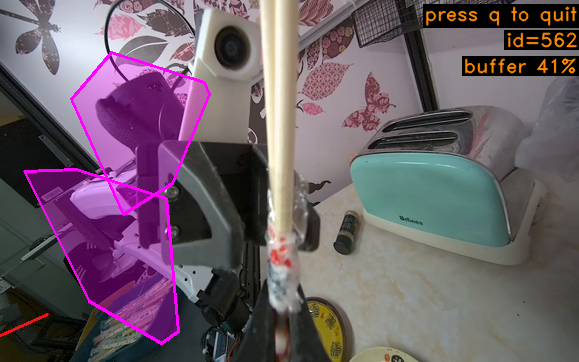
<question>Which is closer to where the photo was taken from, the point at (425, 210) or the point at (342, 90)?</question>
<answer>That's the point at (425, 210).</answer>
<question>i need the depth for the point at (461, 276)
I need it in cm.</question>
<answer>I'd say 34.2 cm.</answer>
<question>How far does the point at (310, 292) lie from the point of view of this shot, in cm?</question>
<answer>46.7 cm from the camera.</answer>
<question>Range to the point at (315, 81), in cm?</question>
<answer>Approximately 62.8 cm.</answer>
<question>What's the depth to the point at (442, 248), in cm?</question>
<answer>Approximately 37.2 cm.</answer>
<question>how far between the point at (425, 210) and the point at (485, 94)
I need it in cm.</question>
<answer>Best guess: 39.3 cm.</answer>
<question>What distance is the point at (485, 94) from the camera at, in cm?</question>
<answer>Close to 51.4 cm.</answer>
